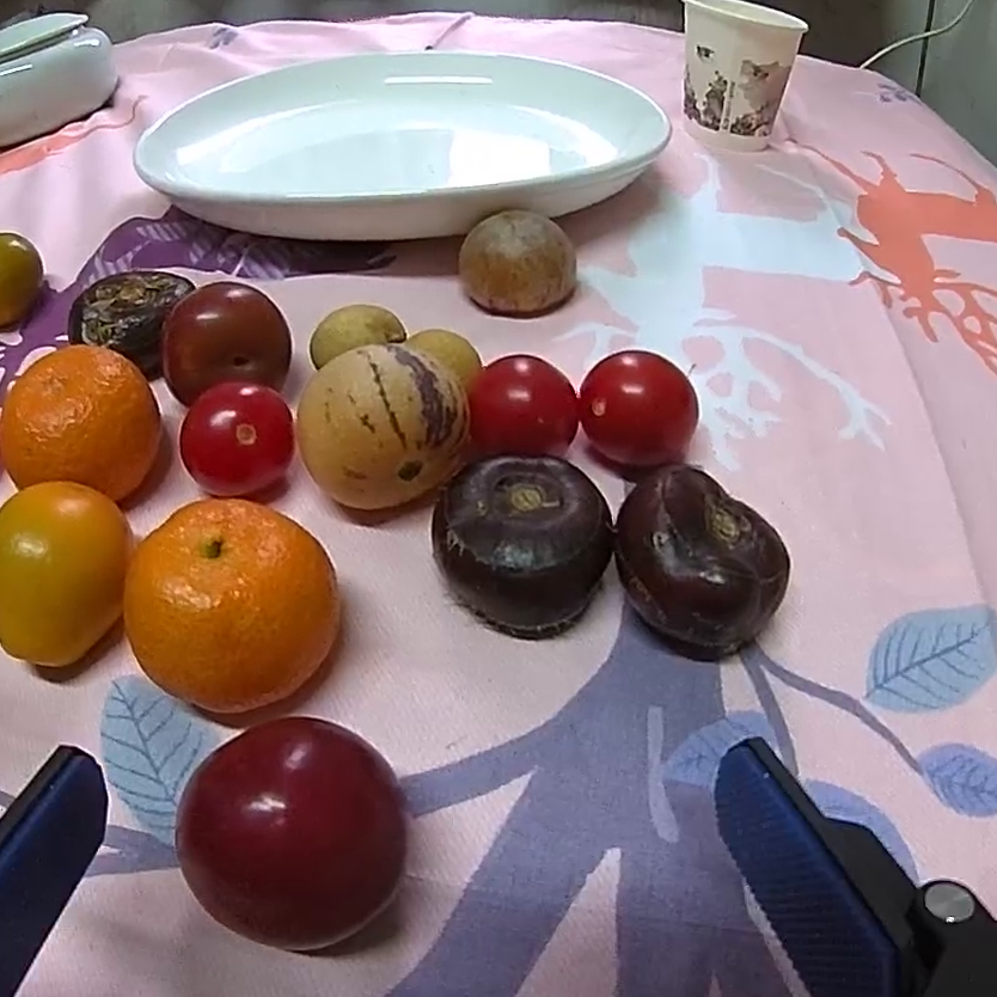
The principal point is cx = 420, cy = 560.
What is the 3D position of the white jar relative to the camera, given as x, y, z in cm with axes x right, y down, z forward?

(-27.4, -34.2, 41.0)

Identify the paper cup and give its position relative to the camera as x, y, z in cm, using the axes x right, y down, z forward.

(16.9, -25.6, 29.2)

